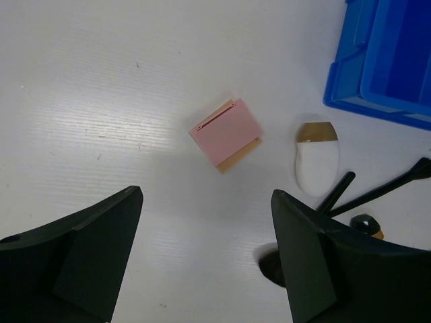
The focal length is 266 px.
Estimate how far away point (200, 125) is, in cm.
31.1
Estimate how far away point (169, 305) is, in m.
0.352
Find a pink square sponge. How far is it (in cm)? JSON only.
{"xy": [225, 131], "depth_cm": 31.5}
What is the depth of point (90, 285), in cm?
9.0
